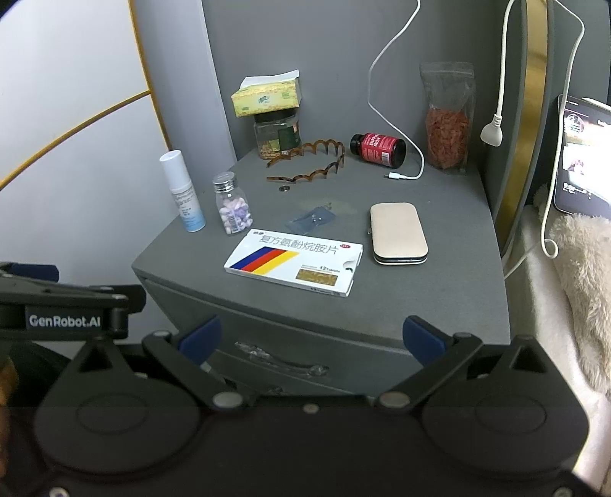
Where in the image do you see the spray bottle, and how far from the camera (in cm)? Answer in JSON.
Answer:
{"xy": [183, 191], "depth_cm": 33.8}

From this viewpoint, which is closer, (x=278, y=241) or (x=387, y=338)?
(x=387, y=338)

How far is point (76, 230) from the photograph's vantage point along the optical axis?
1.162ft

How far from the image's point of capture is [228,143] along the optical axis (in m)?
0.611

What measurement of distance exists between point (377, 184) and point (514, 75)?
0.261m

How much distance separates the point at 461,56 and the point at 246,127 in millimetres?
463

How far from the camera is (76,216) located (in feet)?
1.141

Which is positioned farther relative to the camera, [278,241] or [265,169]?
[265,169]

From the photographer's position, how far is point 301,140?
0.565 m

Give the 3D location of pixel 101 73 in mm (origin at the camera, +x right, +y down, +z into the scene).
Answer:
(-355, -297, 304)

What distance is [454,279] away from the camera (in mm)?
264

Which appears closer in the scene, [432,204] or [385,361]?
[385,361]

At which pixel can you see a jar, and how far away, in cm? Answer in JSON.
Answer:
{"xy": [277, 135], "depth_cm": 50.0}

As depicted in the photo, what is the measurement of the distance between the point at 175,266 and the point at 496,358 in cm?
34.8

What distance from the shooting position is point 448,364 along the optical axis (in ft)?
0.219

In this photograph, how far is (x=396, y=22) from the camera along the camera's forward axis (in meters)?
0.340

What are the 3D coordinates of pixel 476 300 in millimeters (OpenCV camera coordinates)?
(160, 49, 240)

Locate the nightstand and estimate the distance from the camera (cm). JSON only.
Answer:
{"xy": [439, 302], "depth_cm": 24.7}

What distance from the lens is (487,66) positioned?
32.4 cm

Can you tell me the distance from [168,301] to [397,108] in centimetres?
49.3
